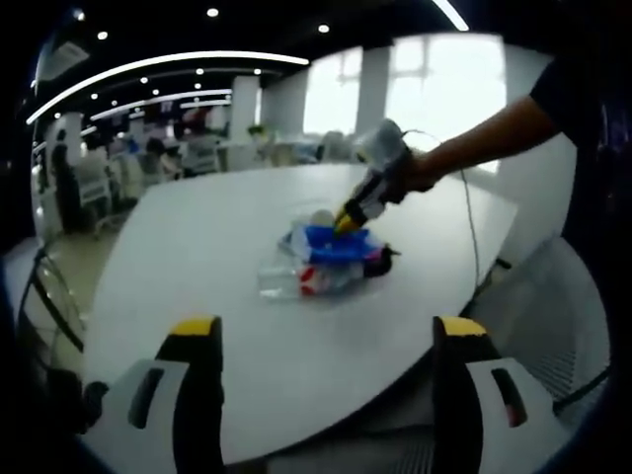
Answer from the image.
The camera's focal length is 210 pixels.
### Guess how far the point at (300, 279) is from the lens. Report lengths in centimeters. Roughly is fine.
Looks like 31 cm.

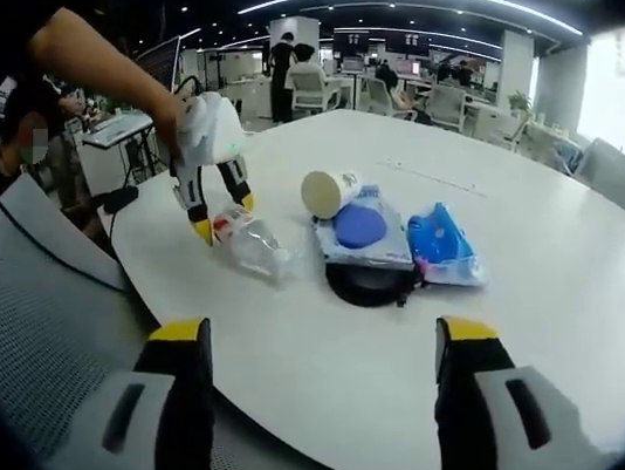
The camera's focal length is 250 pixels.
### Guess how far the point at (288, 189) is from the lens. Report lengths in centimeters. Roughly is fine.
Looks like 48 cm.

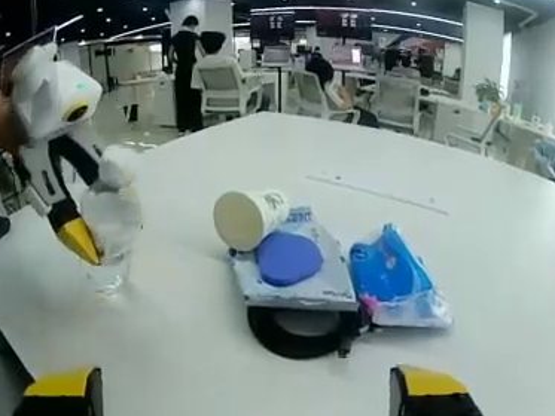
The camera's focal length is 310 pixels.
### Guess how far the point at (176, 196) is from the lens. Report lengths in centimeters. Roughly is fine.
Looks like 54 cm.

